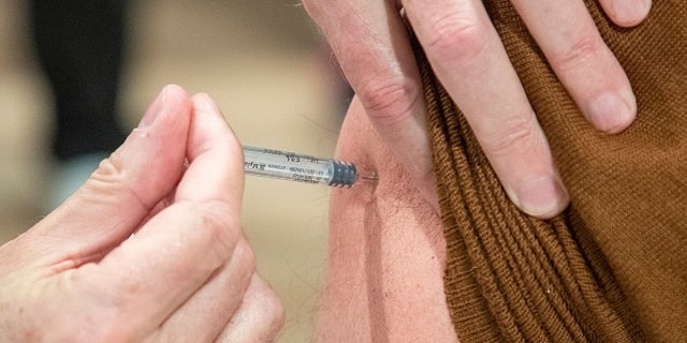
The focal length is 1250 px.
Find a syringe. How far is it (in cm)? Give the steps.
Location: (303, 167)
Endpoints: (244, 159), (376, 179)
Size in the image = √((376 − 244)² + (179 − 159)²) = 134 px
True size ≈ 4.0 cm
Depth = focal length × true size ÷ size in the image = 1250 × 4.0 ÷ 134 = 37.3 cm
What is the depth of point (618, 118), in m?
0.312
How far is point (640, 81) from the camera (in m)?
0.316
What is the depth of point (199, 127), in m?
0.321
